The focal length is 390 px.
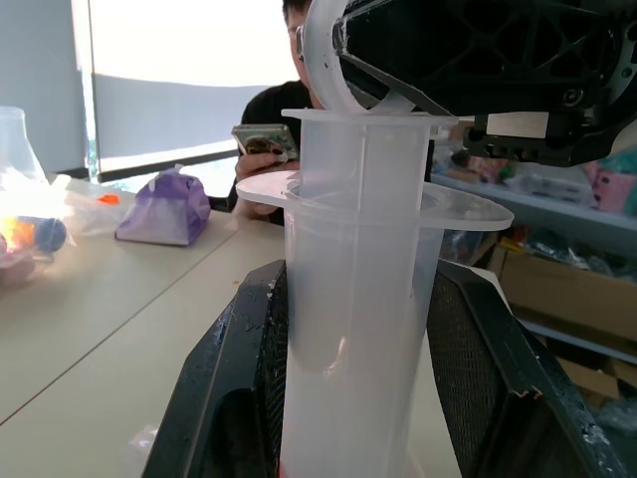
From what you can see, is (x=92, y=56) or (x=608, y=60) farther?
(x=92, y=56)

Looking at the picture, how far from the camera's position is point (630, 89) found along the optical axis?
10.4 cm

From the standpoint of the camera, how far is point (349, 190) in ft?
0.271

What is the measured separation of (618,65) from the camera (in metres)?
0.099

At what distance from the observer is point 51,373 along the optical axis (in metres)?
0.300

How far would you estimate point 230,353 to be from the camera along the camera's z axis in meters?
0.064

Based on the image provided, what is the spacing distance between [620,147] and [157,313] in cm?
38.4

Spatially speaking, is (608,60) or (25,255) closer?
(608,60)

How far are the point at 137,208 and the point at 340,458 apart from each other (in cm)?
48.4

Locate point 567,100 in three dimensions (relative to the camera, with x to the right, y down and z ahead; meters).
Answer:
(0.066, -0.038, 0.102)

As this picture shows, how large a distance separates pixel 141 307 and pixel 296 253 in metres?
0.355

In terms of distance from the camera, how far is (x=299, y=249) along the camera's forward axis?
8.9cm

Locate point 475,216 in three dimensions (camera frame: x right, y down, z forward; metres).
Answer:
(0.034, -0.006, 0.084)

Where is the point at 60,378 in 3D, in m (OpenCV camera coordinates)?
(-0.197, 0.103, 0.297)

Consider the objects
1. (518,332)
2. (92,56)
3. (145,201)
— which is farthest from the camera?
(92,56)

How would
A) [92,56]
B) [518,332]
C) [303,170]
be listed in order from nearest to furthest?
[518,332] → [303,170] → [92,56]

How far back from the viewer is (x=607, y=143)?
114mm

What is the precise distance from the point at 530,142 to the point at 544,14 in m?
0.043

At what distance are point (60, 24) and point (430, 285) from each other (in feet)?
3.522

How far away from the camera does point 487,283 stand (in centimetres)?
8.0

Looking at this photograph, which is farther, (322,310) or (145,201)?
(145,201)

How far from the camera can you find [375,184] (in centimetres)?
8.1
